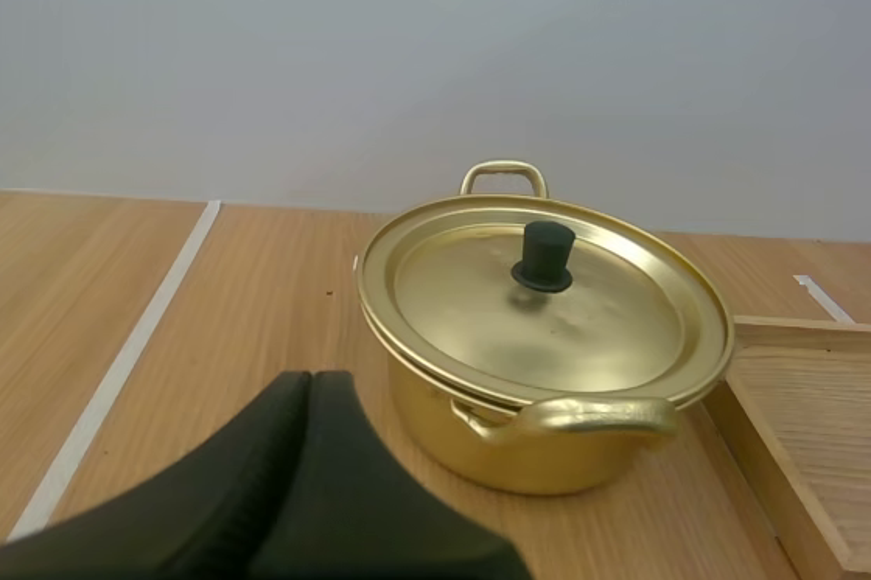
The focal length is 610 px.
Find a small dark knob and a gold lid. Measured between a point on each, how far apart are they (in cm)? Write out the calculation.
Small dark knob: pixel (548, 243), depth ≈ 26.3 cm
Gold lid: pixel (641, 325), depth ≈ 26.1 cm
Difference across the image ≈ 5.4 cm
Depth difference = 26.3 - 26.1 = 0.2 cm
Total distance = √(difference across the image² + depth difference²) = √(5.4² + 0.2²) = 5.4 cm
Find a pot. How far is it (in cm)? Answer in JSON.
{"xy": [548, 331], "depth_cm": 25.2}
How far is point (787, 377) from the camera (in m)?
0.33
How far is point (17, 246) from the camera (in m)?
0.42
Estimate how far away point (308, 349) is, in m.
0.35
